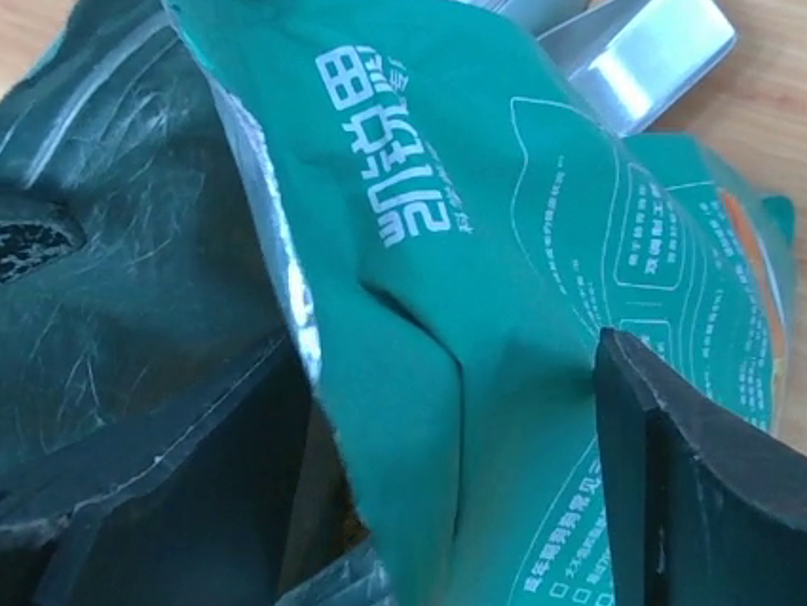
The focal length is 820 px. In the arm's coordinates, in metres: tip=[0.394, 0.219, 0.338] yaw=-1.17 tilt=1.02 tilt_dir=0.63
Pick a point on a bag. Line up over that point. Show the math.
Bag: pixel (475, 236)
Where the gripper would land: (441, 350)
Offset right in the picture ~ 0.013 m
Offset up in the picture ~ 0.018 m
Picture right, in the arm's axes = (cos(yaw), sin(yaw)) = (cos(-1.17), sin(-1.17)) = (0.390, -0.921)
Picture up, in the arm's axes = (-sin(yaw), cos(yaw)) = (0.921, 0.390)
Move = offset right * picture right + offset up * picture up = 0.013 * (0.390, -0.921) + 0.018 * (0.921, 0.390) = (0.022, -0.005) m
Goal = tip + move = (0.394, 0.219) + (0.022, -0.005) = (0.416, 0.214) m
Distance to move = sqrt(0.022**2 + (-0.005)**2) = 0.023 m
Lined up before moving (within 0.02 m)? 0.023 >= 0.02, so no
